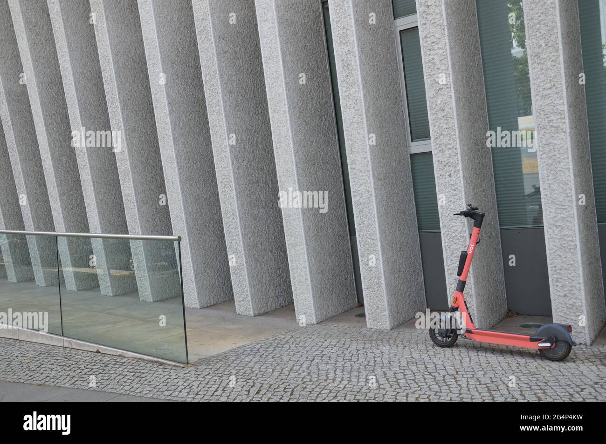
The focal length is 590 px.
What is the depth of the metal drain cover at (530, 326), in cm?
655.5
